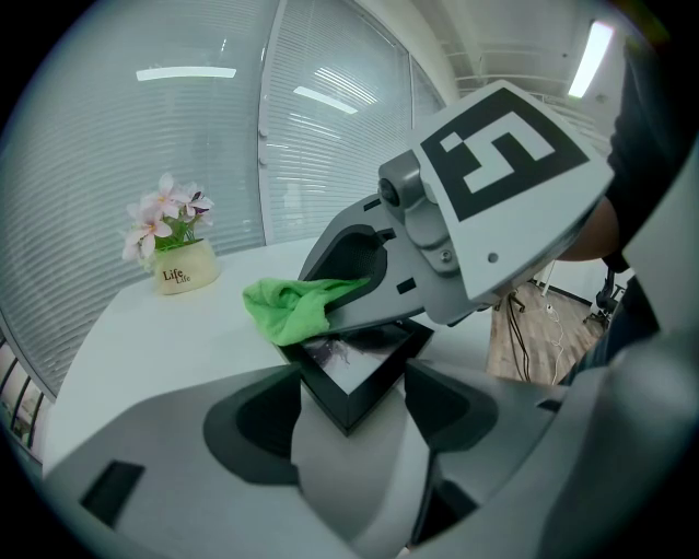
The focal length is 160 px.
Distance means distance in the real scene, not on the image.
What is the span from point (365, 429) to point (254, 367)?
0.095 metres

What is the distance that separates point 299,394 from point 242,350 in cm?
8.6

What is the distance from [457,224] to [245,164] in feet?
1.978

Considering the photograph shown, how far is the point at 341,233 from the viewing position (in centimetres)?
13.3

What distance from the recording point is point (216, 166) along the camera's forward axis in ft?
1.121

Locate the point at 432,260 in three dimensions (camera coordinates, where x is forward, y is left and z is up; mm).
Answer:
(89, -48, 11)

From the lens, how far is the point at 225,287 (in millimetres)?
236

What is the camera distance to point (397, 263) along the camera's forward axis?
110 mm

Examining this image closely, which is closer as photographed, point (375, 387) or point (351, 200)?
point (375, 387)

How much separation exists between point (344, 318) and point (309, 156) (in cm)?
65.5

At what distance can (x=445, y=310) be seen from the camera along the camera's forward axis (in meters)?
0.088

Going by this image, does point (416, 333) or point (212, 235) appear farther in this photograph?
point (212, 235)

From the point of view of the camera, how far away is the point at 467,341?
0.136 metres

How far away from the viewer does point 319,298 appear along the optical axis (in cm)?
12.6

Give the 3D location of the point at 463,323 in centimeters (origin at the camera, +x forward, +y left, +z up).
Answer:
(16.1, -12.9, -5.0)

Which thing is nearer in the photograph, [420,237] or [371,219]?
[420,237]

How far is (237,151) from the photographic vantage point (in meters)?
0.365

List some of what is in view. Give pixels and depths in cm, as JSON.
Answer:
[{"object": "cloth", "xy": [289, 307], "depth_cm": 12.9}]
